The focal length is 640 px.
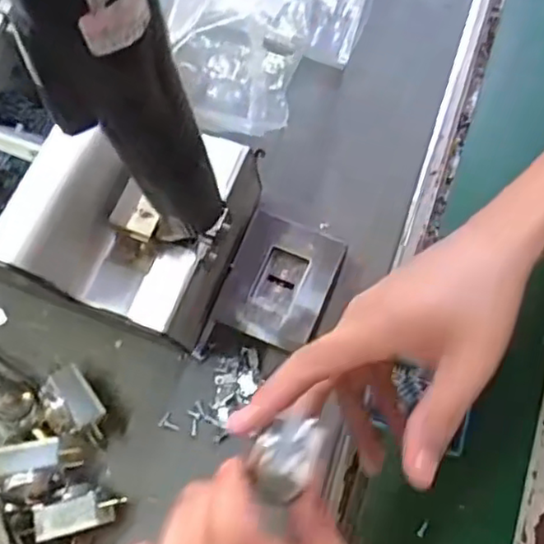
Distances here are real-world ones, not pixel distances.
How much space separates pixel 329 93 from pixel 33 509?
13.31 inches

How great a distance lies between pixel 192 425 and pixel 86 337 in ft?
0.31

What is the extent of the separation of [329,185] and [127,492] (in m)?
0.25

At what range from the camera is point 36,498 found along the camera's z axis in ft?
1.31

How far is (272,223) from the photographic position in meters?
0.43

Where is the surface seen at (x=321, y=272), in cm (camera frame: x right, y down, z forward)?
(3.3, 0.0, 42.2)

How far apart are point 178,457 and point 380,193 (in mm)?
233

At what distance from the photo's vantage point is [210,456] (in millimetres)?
417

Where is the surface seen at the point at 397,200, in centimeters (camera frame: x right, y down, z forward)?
(9.7, -5.5, 48.0)

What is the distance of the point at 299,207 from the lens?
47.8 cm

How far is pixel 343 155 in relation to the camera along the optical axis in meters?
0.48

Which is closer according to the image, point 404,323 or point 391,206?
point 404,323

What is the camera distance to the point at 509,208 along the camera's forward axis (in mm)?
335

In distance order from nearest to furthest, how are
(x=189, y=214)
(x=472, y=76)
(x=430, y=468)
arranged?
1. (x=430, y=468)
2. (x=189, y=214)
3. (x=472, y=76)

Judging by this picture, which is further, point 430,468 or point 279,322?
point 279,322

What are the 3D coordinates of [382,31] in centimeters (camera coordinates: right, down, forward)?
(8.8, -19.2, 48.5)

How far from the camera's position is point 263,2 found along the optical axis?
46.6cm

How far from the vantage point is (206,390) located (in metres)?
0.43

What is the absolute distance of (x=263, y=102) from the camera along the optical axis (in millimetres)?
478

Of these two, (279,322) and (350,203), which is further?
(350,203)

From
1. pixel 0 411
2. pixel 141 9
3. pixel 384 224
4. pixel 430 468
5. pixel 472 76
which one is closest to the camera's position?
pixel 141 9

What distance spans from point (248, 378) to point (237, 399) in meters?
0.01

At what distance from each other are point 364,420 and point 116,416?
17.5 centimetres
